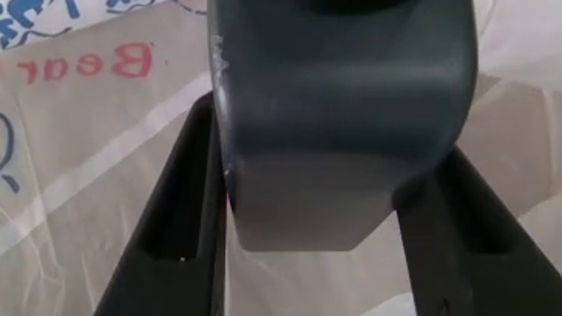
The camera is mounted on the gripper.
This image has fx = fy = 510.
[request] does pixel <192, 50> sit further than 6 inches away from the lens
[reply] yes
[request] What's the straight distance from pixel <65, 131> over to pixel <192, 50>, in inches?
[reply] approx. 2.5 inches
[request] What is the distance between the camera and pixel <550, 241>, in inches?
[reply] approx. 7.4 inches
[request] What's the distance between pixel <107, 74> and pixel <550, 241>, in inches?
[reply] approx. 7.2 inches
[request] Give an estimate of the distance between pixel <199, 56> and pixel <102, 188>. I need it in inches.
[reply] approx. 2.7 inches
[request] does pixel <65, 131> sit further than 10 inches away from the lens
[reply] no
